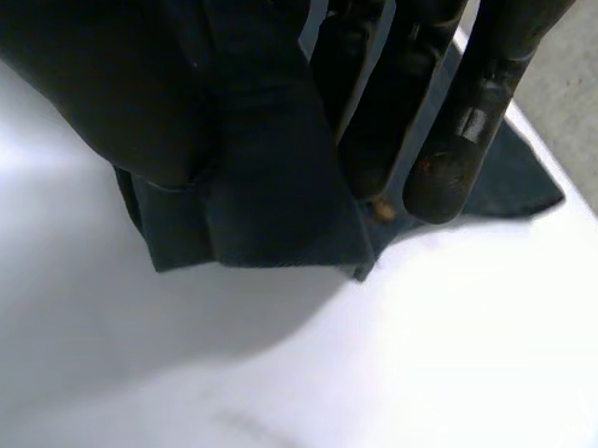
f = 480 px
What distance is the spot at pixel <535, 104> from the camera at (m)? About 0.548 m.
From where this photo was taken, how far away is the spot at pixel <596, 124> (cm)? 51.4 cm, roughly.
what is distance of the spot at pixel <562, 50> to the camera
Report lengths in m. Around 0.520 m.
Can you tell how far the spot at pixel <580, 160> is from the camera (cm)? Roughly 53.0 cm from the viewpoint.
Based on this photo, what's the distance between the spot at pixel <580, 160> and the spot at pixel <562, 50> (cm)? 12.3 cm or so.
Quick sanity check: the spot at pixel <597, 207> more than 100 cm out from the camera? No
